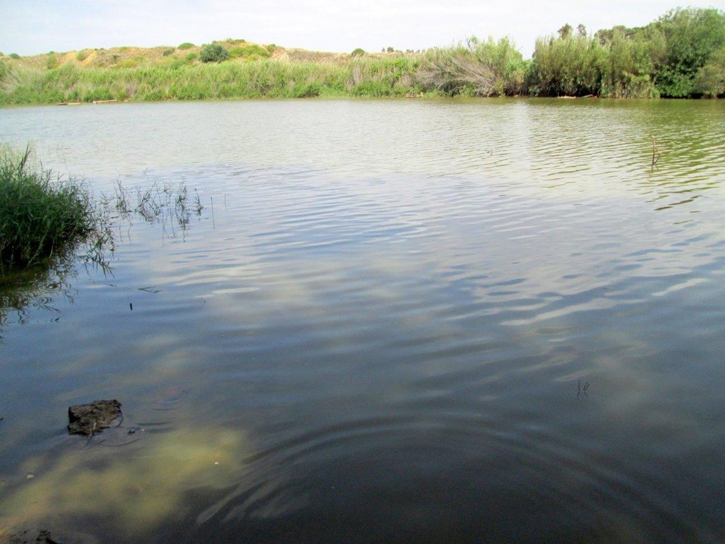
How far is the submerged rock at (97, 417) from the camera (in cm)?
367.0
